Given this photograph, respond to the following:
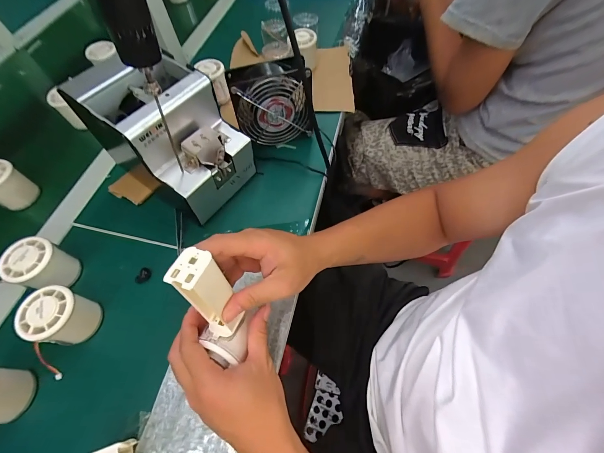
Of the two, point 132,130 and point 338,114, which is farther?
point 338,114

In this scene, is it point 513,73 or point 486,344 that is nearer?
point 486,344

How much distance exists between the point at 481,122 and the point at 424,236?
0.372 metres

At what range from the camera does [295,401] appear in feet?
1.951

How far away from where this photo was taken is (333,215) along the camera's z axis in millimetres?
945

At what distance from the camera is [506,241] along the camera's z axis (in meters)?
0.261

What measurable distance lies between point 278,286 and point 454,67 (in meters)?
0.521

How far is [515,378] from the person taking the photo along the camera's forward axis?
0.741ft

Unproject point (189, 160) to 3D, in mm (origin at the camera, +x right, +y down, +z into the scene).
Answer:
(-146, -85, 370)

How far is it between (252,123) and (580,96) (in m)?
0.513

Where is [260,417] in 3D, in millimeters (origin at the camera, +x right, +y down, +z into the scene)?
(-37, 168, 252)

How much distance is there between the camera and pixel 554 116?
479mm

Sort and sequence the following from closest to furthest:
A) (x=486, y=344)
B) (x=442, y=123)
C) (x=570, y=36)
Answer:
(x=486, y=344) < (x=570, y=36) < (x=442, y=123)

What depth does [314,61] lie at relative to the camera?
603mm

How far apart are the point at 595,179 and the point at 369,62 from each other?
705 mm

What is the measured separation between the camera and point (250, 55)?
61.9 centimetres

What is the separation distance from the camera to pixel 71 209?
0.484 metres

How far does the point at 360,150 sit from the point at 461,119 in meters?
0.231

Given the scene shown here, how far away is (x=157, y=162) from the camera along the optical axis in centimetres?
35.7

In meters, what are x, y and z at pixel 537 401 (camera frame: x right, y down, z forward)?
(0.168, 0.125, 0.204)

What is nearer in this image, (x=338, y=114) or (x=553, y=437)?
(x=553, y=437)

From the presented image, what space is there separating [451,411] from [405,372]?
0.070m

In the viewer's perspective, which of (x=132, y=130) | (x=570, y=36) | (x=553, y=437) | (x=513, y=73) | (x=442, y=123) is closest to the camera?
(x=553, y=437)
